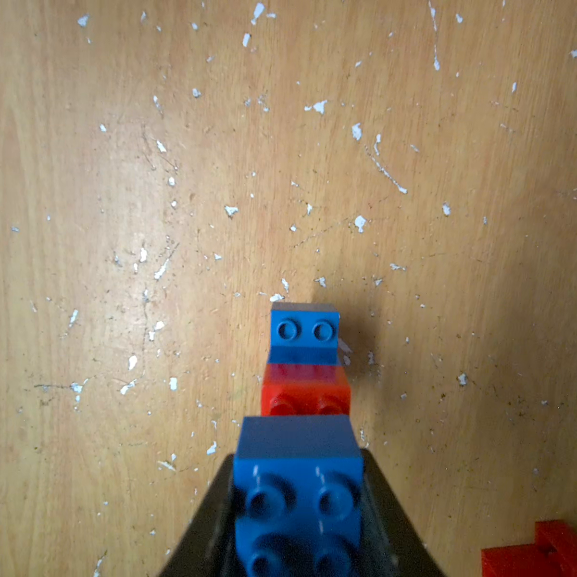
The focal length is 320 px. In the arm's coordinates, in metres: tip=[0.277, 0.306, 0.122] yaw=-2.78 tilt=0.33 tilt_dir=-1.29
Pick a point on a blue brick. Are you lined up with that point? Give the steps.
Blue brick: at (298, 465)
Where the gripper would land: (289, 470)
Gap right in the image ≈ 0.002 m
Gap up in the image ≈ 0.014 m
Image right, in the arm's axes = (cos(yaw), sin(yaw)) = (cos(-2.78), sin(-2.78)) = (-0.935, -0.354)
Image up, in the arm's axes = (-sin(yaw), cos(yaw)) = (0.354, -0.935)
Move = gap right × image right + gap up × image up = 0.002 × (-0.935, -0.354) + 0.014 × (0.354, -0.935) = (0.003, -0.014) m
Goal = tip + move = (0.277, 0.306) + (0.003, -0.014) = (0.280, 0.292) m
Length of the move = √(0.003² + (-0.014)²) = 0.014 m
Lined up (within 0.02 m)? 0.014 < 0.02, so yes
